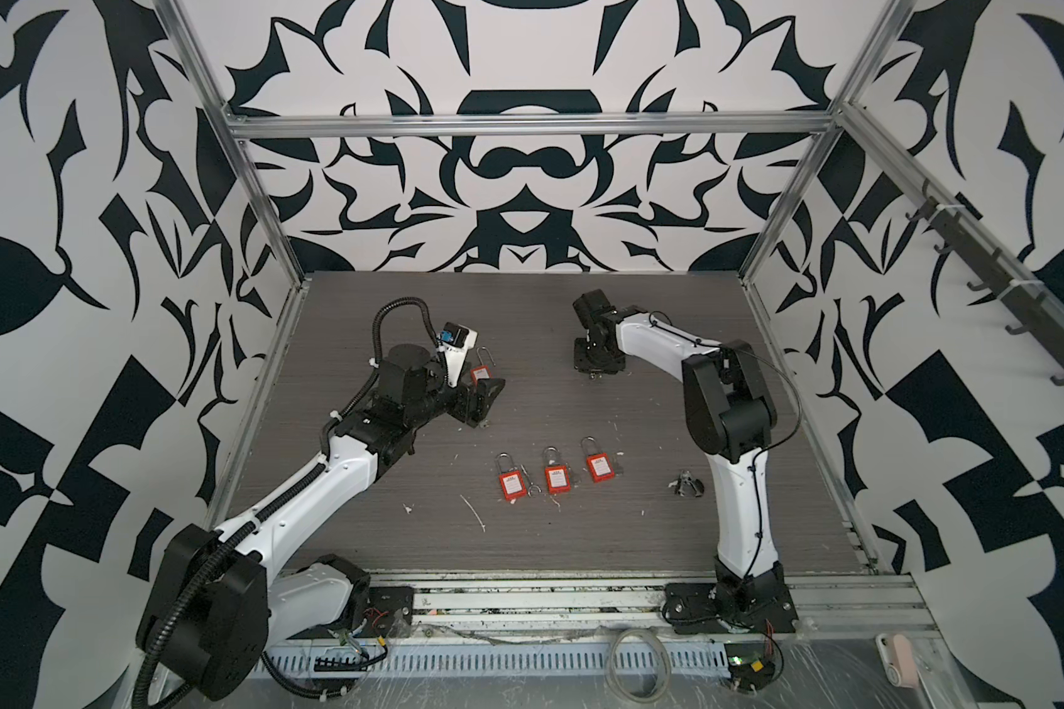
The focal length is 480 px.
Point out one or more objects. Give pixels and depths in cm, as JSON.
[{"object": "coiled clear cable", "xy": [610, 659], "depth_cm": 70.5}, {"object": "pink white device", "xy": [896, 652], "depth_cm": 68.9}, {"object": "bunch of keys", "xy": [697, 487], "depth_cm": 86.8}, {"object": "green lit circuit board", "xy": [751, 664], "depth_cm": 71.4}]
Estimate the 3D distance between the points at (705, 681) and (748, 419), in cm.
41.8
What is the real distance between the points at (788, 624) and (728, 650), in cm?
10.2
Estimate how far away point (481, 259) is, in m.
1.258
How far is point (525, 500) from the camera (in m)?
0.869
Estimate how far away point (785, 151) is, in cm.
102.0
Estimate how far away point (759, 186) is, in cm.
110.3
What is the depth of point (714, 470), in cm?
63.4
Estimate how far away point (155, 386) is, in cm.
80.7
